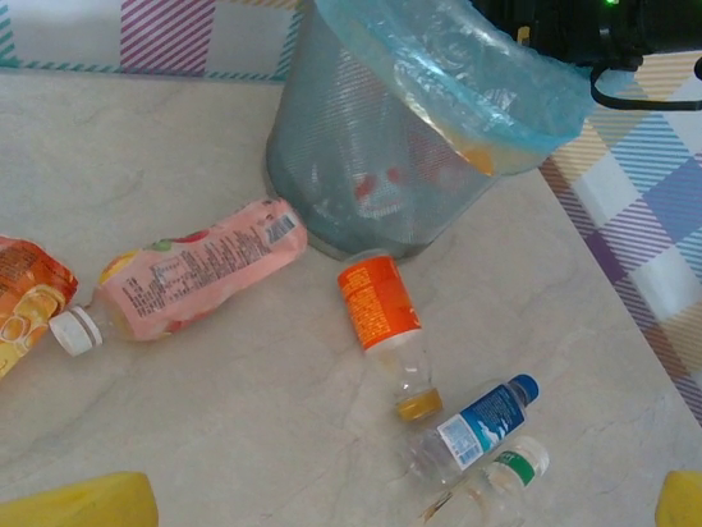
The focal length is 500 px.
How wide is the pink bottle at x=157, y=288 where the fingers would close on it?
65mm

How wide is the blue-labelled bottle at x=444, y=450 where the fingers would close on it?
42mm

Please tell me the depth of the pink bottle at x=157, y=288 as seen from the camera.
357mm

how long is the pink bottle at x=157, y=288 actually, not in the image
206mm

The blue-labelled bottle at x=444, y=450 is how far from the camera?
422mm

